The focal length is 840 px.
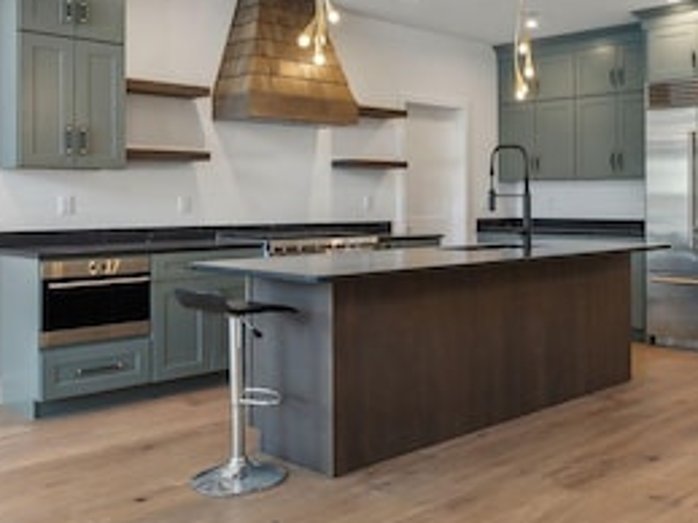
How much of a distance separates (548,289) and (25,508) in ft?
8.94

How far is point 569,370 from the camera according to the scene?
4834mm

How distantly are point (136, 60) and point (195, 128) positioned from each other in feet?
1.98

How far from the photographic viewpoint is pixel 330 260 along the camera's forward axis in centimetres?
417

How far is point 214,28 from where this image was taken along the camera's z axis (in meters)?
6.18

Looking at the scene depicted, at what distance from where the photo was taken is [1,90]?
207 inches

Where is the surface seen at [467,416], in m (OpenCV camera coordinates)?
(0.62, 0.79, 4.30)

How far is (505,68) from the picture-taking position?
8.04m

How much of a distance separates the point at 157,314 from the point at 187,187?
1.16 meters

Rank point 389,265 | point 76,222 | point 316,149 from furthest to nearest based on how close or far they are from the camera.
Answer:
point 316,149 → point 76,222 → point 389,265

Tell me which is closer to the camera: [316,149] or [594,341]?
[594,341]

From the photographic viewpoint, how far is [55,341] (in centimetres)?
499

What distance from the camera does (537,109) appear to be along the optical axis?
7.72 metres

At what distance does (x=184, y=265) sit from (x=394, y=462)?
82.5 inches

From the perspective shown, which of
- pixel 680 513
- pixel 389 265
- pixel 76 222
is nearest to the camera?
pixel 680 513

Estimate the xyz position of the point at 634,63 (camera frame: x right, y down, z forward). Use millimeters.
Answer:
(2500, -1736, 6961)

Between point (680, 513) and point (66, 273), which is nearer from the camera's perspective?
point (680, 513)

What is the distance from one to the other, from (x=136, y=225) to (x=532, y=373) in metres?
2.86

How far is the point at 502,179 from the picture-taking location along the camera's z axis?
8158 mm

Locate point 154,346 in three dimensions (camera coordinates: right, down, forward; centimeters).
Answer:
(-111, 49, 534)

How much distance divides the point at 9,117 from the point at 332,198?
256 cm

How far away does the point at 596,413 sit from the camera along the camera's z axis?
4.57 m

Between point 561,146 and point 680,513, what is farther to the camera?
point 561,146
